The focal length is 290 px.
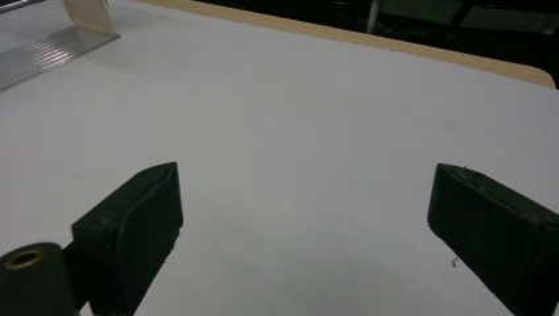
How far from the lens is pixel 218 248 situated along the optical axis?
0.609 feet

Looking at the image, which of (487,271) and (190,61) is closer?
(487,271)

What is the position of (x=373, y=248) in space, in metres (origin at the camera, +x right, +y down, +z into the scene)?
(0.062, 0.058, 0.185)

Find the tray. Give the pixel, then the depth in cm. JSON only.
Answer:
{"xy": [45, 55], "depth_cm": 36.4}

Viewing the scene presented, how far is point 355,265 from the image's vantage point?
0.177m

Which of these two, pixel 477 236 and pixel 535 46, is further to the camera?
pixel 535 46

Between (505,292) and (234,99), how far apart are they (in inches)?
10.53

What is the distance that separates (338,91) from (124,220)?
27.7 centimetres

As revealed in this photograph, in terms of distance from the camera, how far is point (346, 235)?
191 millimetres

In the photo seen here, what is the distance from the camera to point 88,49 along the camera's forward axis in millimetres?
378

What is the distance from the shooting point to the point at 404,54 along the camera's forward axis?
359mm

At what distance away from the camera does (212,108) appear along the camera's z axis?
0.945 feet

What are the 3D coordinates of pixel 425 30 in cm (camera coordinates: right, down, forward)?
(95.7, -83.2, 185.0)

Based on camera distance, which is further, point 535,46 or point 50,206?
point 535,46

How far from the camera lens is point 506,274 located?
0.227ft

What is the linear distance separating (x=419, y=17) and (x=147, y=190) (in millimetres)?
1741

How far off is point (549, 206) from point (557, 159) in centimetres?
5.8

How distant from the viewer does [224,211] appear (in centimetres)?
20.5
